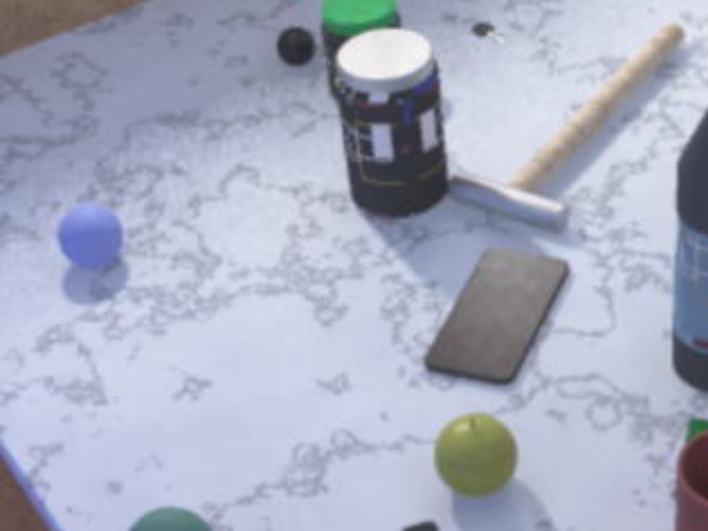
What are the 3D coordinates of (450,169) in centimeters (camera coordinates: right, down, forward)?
(8.9, -8.7, 149.9)

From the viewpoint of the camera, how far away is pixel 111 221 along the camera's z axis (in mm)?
1415

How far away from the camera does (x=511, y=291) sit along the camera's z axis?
1.34 m

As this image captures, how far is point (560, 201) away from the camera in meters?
1.44

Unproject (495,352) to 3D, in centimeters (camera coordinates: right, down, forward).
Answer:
(11.2, 6.8, 128.5)

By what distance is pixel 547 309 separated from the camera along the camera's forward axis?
1320mm

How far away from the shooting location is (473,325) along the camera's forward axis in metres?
1.31

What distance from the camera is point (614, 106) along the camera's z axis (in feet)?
5.00

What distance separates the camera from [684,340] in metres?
1.22

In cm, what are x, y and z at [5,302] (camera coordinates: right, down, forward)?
(-30.0, 3.2, 141.7)

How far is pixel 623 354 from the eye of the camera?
4.194 feet

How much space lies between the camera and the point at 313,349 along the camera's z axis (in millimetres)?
1324
